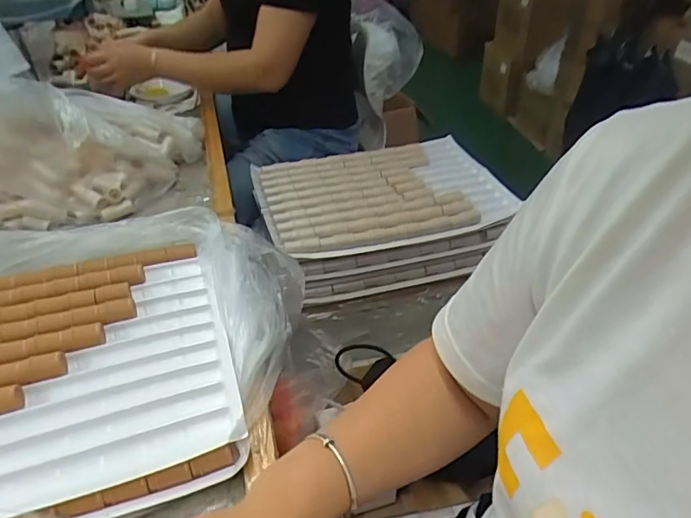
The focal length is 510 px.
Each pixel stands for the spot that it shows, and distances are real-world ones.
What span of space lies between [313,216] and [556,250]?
0.65m

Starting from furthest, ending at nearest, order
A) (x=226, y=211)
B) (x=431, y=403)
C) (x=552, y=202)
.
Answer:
(x=226, y=211) → (x=431, y=403) → (x=552, y=202)

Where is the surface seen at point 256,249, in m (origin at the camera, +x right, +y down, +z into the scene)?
(-0.114, -0.013, 0.651)

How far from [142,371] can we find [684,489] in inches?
17.21

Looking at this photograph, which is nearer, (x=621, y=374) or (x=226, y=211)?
(x=621, y=374)

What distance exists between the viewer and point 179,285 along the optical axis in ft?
1.96

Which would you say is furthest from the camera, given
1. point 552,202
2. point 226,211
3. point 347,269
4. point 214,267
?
point 347,269

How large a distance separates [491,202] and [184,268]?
57.0 cm

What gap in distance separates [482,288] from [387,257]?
54.3 cm

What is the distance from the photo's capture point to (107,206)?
75.9 cm

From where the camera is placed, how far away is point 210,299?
567 mm

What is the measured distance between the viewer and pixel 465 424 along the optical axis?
412mm

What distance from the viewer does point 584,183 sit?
0.25m

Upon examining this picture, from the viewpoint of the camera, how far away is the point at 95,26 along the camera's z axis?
1.33 m

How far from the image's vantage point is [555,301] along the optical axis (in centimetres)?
25.0

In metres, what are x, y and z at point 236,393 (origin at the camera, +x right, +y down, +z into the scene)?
(-0.099, 0.122, 0.462)

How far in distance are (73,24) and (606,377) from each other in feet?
3.67

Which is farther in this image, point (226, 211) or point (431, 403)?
point (226, 211)

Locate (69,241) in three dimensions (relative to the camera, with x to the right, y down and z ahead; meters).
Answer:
(-0.327, -0.021, 0.605)

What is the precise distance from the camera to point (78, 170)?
2.540ft

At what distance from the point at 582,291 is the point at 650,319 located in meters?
0.03

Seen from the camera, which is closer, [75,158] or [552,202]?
[552,202]

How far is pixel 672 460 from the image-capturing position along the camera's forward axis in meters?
0.20
